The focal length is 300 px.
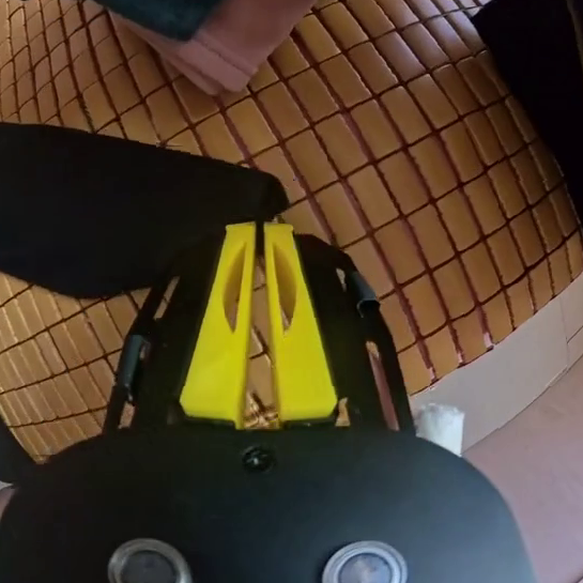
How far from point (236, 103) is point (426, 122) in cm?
12.1

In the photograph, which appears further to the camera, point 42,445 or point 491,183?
point 42,445

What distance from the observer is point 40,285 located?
0.605ft

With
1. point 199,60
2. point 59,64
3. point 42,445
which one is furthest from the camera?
point 42,445

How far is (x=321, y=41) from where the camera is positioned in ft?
0.483

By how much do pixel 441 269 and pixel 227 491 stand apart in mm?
173

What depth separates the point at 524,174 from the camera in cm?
16.2

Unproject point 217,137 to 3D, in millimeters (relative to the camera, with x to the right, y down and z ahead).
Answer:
(-45, -93, 162)

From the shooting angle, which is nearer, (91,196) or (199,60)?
(199,60)

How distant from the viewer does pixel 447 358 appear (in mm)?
190

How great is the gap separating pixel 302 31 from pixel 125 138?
14.0 cm

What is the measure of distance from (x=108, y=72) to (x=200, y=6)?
0.126 metres

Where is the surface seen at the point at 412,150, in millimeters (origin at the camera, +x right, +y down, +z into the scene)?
(76, -82, 162)

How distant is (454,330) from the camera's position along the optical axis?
18.6cm

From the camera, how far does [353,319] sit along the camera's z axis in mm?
82

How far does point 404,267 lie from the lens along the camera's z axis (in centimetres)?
17.7

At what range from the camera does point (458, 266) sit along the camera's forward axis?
0.579 feet

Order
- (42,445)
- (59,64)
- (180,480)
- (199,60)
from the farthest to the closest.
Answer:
(42,445)
(59,64)
(199,60)
(180,480)

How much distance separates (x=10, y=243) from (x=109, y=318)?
11.4 centimetres

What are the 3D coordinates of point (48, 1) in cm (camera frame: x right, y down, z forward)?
(-23.2, -26.4, 13.1)

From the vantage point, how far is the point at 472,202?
0.550 ft

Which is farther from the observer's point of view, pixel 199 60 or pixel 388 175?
pixel 388 175

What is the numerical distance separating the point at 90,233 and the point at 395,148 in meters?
0.208
